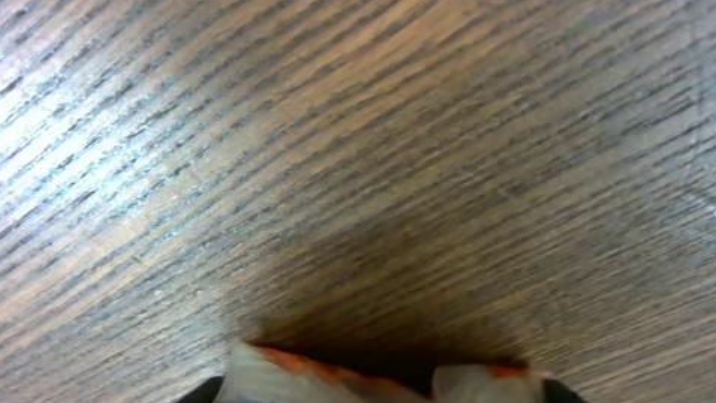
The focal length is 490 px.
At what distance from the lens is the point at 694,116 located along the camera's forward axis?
75 mm

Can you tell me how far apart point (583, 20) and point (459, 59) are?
0.02m

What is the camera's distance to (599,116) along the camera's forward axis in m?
0.08

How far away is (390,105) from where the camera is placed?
7.7 centimetres

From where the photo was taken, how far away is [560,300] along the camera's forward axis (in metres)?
0.09

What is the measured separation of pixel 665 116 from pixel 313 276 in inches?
2.58

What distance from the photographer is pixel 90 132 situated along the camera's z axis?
0.269 ft

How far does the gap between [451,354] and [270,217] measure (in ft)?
0.15

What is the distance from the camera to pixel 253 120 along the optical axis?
0.08 m

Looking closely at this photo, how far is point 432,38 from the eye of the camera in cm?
7.3

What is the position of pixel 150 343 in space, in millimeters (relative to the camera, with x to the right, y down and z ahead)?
(-42, 29, 99)

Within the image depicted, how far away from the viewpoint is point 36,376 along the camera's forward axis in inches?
4.12

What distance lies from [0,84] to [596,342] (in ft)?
0.38

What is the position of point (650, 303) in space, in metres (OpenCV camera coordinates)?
(0.056, 0.019, 0.089)

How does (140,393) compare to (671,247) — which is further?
(140,393)

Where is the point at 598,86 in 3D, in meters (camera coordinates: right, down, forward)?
(0.038, -0.018, 0.074)

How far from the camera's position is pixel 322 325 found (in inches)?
3.73

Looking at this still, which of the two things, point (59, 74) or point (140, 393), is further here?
point (140, 393)

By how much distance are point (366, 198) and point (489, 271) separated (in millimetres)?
27

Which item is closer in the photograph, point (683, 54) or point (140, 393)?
point (683, 54)

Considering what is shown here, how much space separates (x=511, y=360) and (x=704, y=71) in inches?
2.42
